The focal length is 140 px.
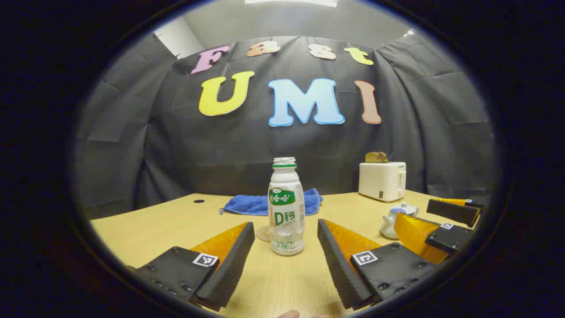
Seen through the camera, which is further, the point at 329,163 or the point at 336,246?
the point at 329,163

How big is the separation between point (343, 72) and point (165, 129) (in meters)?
1.192

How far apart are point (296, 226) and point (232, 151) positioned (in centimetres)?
55.5

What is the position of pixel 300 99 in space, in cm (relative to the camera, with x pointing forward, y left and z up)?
(65.1, -7.5, 35.4)

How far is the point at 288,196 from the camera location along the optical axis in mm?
217

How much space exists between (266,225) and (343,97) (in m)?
0.768

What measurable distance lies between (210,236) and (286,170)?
0.965 ft

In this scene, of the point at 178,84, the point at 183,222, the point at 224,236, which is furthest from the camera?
the point at 178,84

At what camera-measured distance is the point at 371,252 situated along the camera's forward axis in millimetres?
63

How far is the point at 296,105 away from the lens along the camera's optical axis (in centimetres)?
65.2

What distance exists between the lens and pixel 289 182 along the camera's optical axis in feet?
0.726

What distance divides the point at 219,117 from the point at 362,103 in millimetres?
794

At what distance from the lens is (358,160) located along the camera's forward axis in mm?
683

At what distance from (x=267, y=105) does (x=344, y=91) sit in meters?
0.444

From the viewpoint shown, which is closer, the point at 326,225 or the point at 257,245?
the point at 326,225

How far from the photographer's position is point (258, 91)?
653mm

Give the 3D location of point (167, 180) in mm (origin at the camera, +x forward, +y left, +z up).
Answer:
(656, 738, -135)

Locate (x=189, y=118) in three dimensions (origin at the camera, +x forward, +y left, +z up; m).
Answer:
(0.649, 0.551, 0.283)

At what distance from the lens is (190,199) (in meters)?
0.602

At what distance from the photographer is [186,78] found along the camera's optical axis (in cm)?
64.0

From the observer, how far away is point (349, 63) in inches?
26.04

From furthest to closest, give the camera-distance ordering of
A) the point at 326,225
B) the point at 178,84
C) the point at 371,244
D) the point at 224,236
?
the point at 178,84 > the point at 326,225 > the point at 224,236 > the point at 371,244

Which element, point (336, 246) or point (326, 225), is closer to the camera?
point (336, 246)
